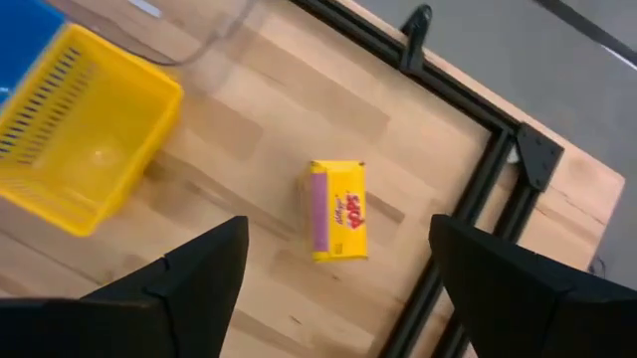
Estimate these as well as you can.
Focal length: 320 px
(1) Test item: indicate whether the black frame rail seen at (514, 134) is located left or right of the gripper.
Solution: Right, no doubt.
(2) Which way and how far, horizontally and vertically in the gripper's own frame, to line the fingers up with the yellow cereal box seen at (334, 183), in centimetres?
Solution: Go 0.2 centimetres to the right and 2.7 centimetres down.
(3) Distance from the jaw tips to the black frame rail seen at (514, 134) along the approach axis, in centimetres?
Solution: About 26.5 centimetres.
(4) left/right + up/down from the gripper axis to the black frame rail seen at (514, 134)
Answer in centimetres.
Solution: In the gripper's frame, pointing the fingers straight at the black frame rail seen at (514, 134) calls for a shift of 21.5 centimetres to the right and 2.6 centimetres down.
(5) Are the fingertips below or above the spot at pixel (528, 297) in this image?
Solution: The fingertips appear above the spot at pixel (528, 297) in the image.
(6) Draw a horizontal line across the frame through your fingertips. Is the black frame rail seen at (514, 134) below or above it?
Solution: The black frame rail seen at (514, 134) appears above the fingertips in the frame.
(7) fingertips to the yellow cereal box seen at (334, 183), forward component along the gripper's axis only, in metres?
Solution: About 0.114 metres along the axis.
